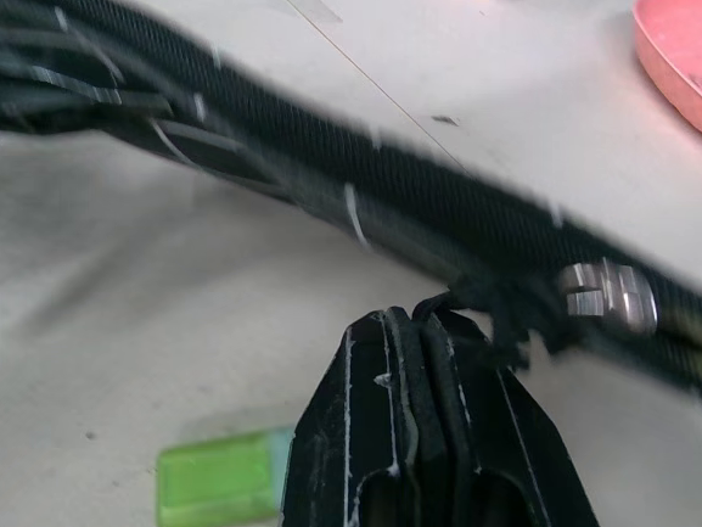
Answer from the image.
(1) Can you measure the metal slider at (606,292) to the spot at pixel (518,430) (centimeters)?
Solution: about 2.4 centimeters
(2) Who is nearer to the camera, the spot at pixel (104,457) or the metal slider at (606,292)?
Solution: the metal slider at (606,292)
(3) Say the depth of the spot at pixel (431,337). Give it in centimeters.
Solution: about 7.6 centimeters
(4) is the spot at pixel (212,470) more distant from the lens than the spot at pixel (422,380)
Reply YES or NO.
Solution: YES
(5) the depth at the spot at pixel (518,430) (centimeters)?
Solution: about 6.1 centimeters
(6) Tell me if the spot at pixel (167,259) is farther away than the spot at pixel (484,477). Reply YES or NO.
Solution: YES
